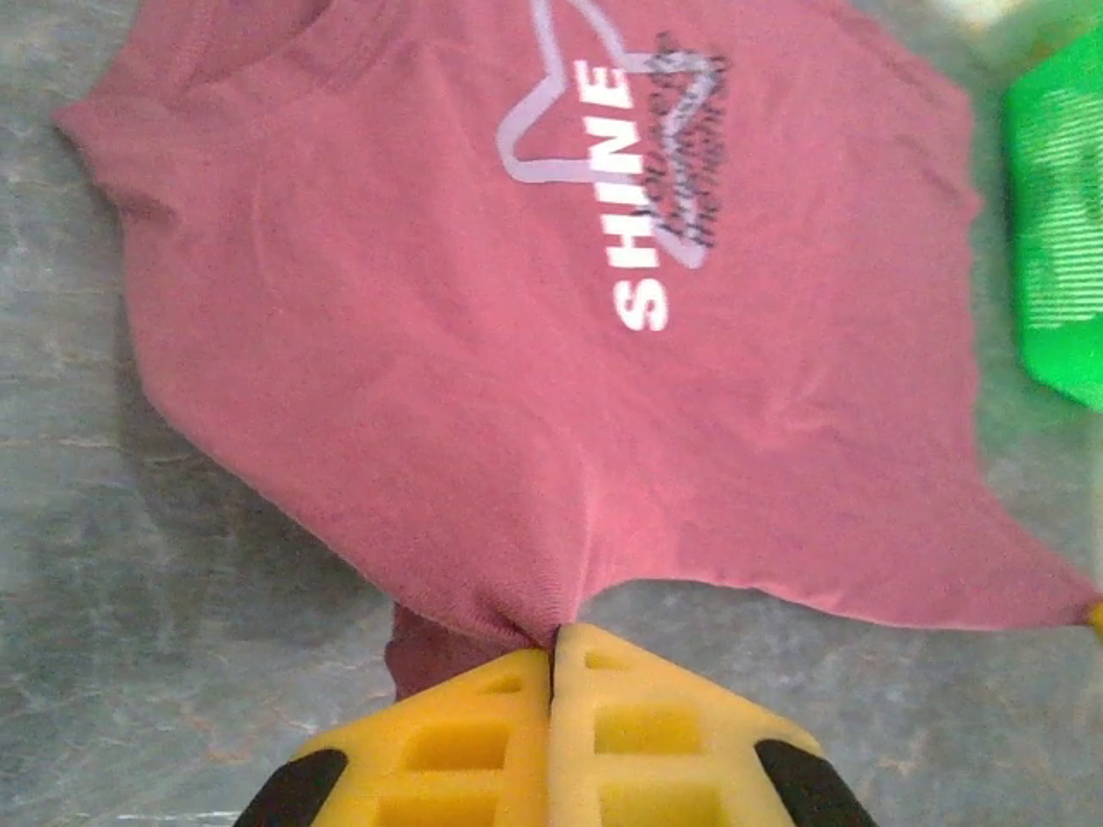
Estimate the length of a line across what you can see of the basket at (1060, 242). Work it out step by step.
Physical size ≈ 30.7 cm
Edges: (1053, 54), (1053, 388)
Apparent size = 388 - 54 = 334 px
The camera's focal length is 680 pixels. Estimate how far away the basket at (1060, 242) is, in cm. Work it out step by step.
Depth = focal length × physical size / apparent size = 680 × 30.7 / 334 = 62.5 cm
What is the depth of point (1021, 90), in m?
0.64
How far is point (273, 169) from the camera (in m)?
0.24
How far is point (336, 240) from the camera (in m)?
0.25
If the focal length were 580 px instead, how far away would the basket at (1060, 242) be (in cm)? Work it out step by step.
Depth = focal length × physical size / apparent size = 580 × 30.7 / 334 = 53.3 cm
